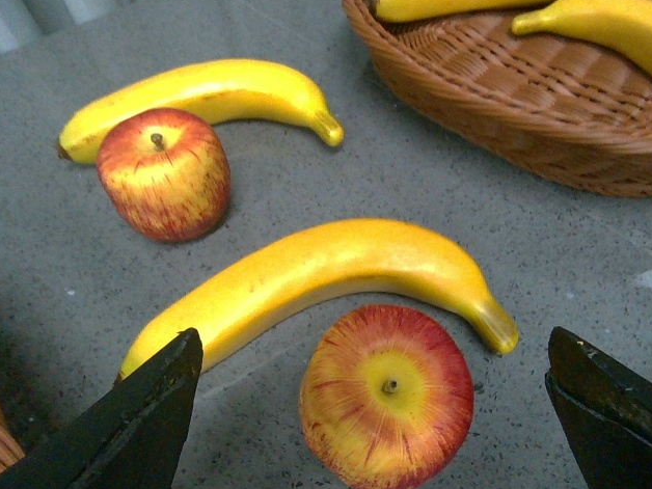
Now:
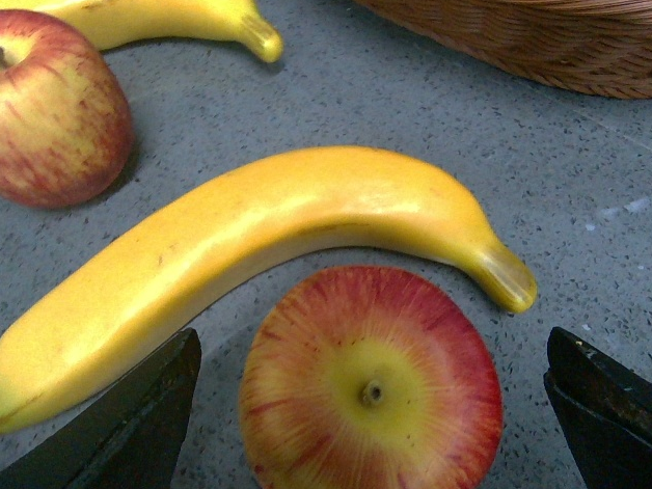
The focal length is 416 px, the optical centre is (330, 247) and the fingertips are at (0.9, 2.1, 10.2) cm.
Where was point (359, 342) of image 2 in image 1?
[385, 352]
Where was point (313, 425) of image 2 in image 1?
[353, 397]
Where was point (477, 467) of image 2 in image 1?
[452, 436]
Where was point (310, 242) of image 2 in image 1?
[354, 286]
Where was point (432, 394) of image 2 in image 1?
[428, 389]
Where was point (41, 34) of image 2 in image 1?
[186, 127]
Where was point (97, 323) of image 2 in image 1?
[207, 326]
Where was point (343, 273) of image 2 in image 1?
[378, 308]
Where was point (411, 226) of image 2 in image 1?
[428, 282]
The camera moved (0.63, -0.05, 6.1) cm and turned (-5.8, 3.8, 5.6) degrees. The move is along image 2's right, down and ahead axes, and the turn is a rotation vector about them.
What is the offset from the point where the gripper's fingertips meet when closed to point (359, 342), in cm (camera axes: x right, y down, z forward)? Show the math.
Match in image 1: (385, 352)
Lens distortion: small
Corrected for the turn = (385, 352) rotated by (5.8, -3.8, -5.6) degrees = (364, 303)
Parallax in y = 303 − 342 = -39 px
Pixels from centre = 303 − 247 = 56 px
Depth = (focal length × move down − pixels from centre × move ahead) ÷ parallax = (416 × (-0.05) − 56 × 6.1) ÷ (-39) = (-20.8 − 341.6) ÷ (-39) = -362.4 ÷ (-39) = 9.3 cm
Right of the camera = (x − centre x) × depth ÷ focal length = (359 − 330) × 9.3 ÷ 416 = 0.6 cm
Down from the camera = (y − centre y) × depth ÷ focal length = (342 − 247) × 9.3 ÷ 416 = 2.1 cm
From the fingertips = (right, down, depth) − fingertips = (0.6, 2.1, 9.3) − (0.9, 2.1, 10.2) = (-0.3, 0.0, -0.9) cm
Between the fingers? yes
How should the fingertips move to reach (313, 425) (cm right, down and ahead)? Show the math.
Match in image 1: (353, 397)
Lens distortion: small
Corrected for the turn = (353, 397) rotated by (5.8, -3.8, -5.6) degrees = (337, 349)
Parallax in y = 349 − 425 = -76 px
Pixels from centre = 349 − 247 = 102 px
Depth = (focal length × move down − pixels from centre × move ahead) ÷ parallax = (416 × (-0.05) − 102 × 6.1) ÷ (-76) = (-20.8 − 622.2) ÷ (-76) = -643 ÷ (-76) = 8.5 cm
Right of the camera = (x − centre x) × depth ÷ focal length = (313 − 330) × 8.5 ÷ 416 = -0.3 cm
Down from the camera = (y − centre y) × depth ÷ focal length = (425 − 247) × 8.5 ÷ 416 = 3.6 cm
From the fingertips = (right, down, depth) − fingertips = (-0.3, 3.6, 8.5) − (0.9, 2.1, 10.2) = (-1.2, 1.5, -1.7) cm
Between the fingers? yes
